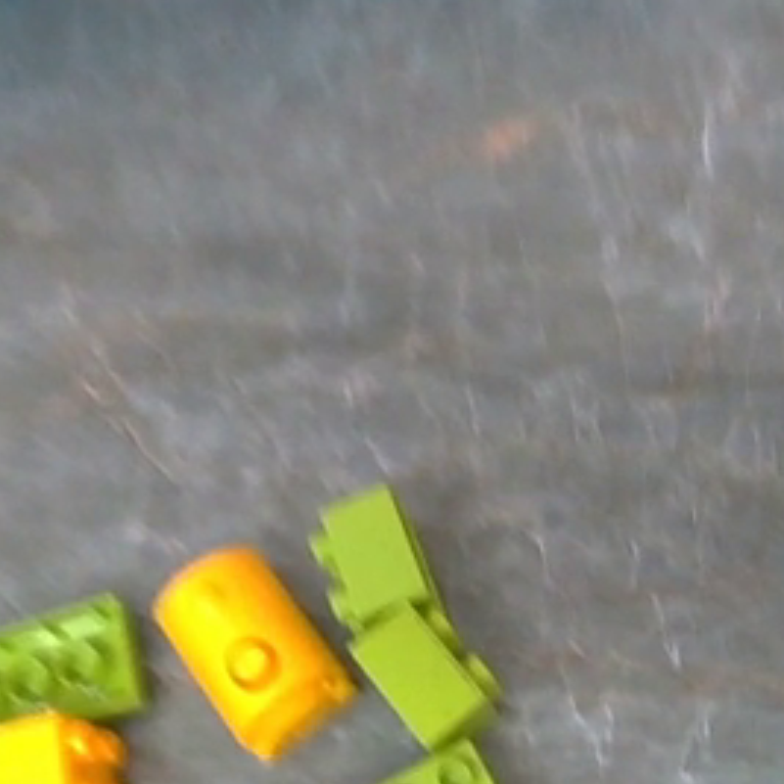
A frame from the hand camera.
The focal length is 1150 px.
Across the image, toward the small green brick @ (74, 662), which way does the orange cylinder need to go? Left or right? left
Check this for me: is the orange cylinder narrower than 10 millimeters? no
